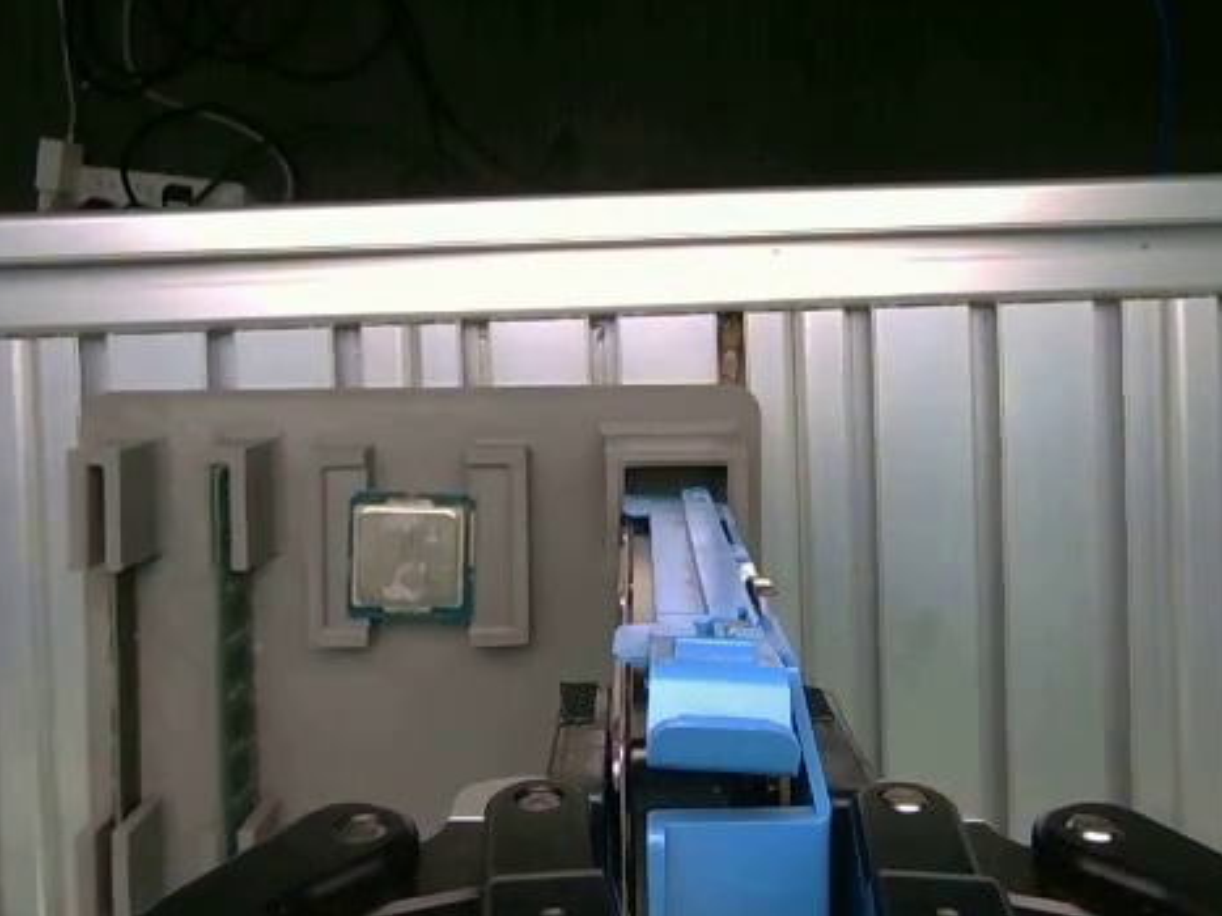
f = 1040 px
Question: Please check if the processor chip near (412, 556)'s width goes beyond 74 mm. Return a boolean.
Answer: False

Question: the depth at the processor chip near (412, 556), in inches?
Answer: It's about 11.9 in away.

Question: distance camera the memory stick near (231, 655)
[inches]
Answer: Close to 11.7 in.

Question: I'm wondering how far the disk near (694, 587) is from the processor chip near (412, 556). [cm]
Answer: Roughly 13.9 cm in a straight line.

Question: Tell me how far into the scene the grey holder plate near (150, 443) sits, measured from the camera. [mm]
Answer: Maybe 308 mm.

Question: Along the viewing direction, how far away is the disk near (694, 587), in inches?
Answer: Approximately 7.4 in.

